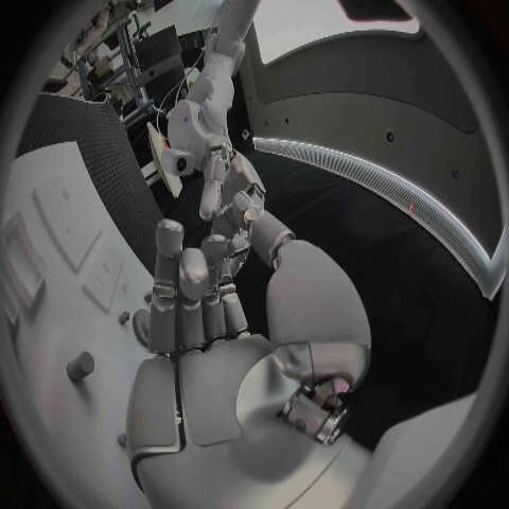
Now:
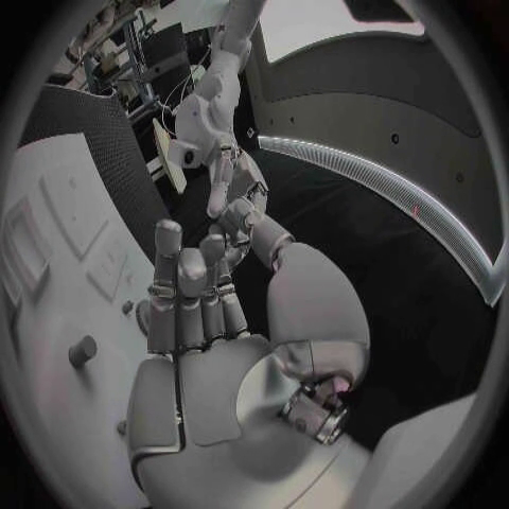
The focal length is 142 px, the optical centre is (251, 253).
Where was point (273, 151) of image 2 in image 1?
[268, 152]
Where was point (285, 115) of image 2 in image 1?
[280, 116]
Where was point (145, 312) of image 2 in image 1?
[142, 322]
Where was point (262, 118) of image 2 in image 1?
[257, 119]
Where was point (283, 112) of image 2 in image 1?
[278, 113]
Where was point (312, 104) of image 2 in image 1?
[307, 104]
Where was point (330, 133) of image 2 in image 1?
[325, 132]
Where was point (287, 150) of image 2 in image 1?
[283, 151]
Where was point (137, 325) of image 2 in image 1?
[134, 334]
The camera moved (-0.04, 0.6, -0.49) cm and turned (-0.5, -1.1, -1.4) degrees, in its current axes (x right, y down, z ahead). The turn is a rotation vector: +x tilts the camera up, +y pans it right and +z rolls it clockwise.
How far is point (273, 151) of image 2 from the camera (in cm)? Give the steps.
In image 1: (268, 152)
Lens distortion: too large to triangulate
Estimated depth ≈ 208.9 cm
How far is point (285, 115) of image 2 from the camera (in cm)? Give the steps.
In image 1: (280, 116)
Lens distortion: too large to triangulate
Estimated depth ≈ 153.8 cm
